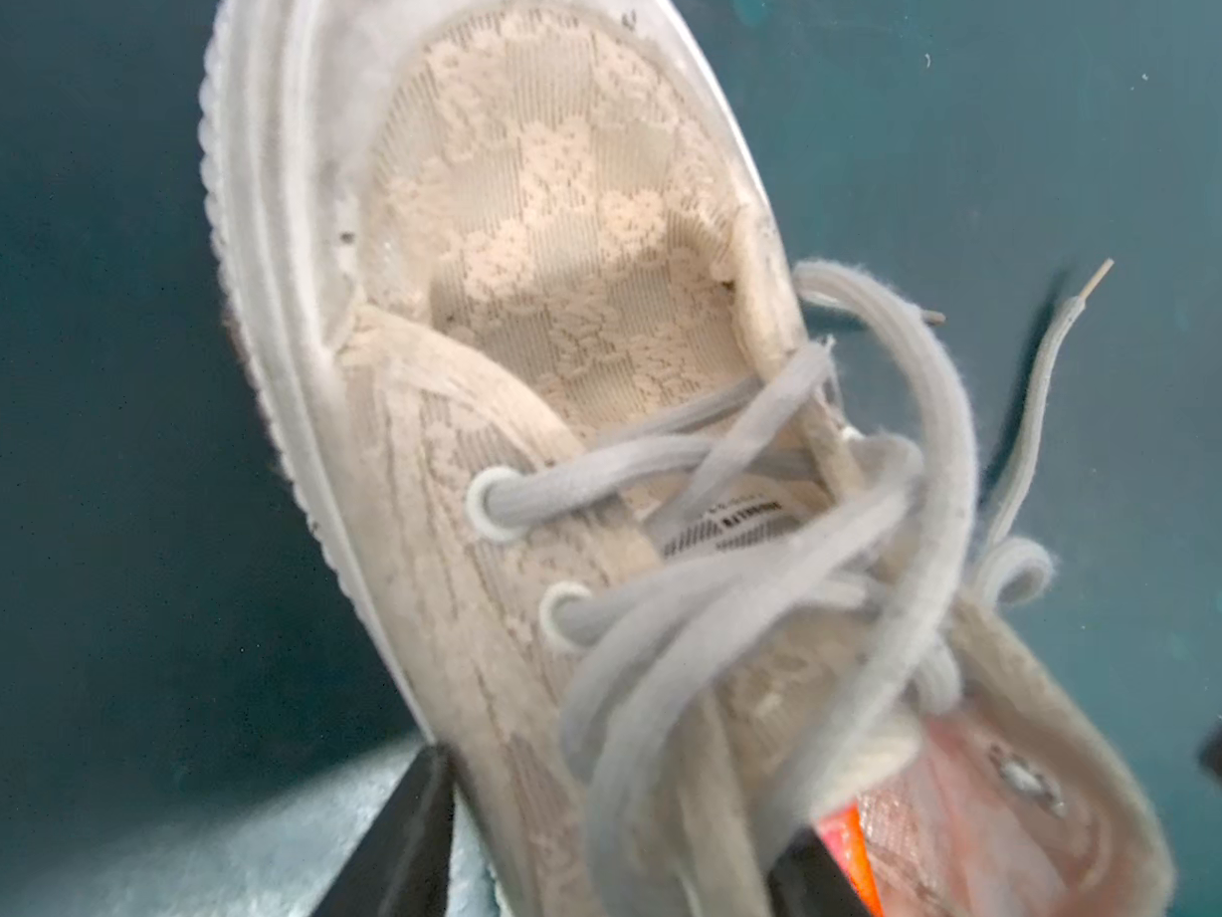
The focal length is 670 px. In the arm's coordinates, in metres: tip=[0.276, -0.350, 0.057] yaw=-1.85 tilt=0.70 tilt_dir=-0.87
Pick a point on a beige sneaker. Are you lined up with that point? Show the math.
Beige sneaker: pixel (670, 594)
Going straight down, the gripper lands at: (594, 797)
Gap right in the picture ≈ 0.000 m
Gap up in the picture ≈ 0.030 m
Picture right, in the arm's axes = (cos(yaw), sin(yaw)) = (cos(-1.85), sin(-1.85)) = (-0.276, -0.961)
Picture up, in the arm's axes = (-sin(yaw), cos(yaw)) = (0.961, -0.276)
Move = gap right × picture right + gap up × picture up = 0.000 × (-0.276, -0.961) + 0.030 × (0.961, -0.276) = (0.029, -0.008) m
New position = tip + move = (0.276, -0.350) + (0.029, -0.008) = (0.305, -0.358) m
Length of the move = √(0.029² + (-0.008)²) = 0.030 m
Lined up (within 0.02 m)? 0.030 ≥ 0.02, so no
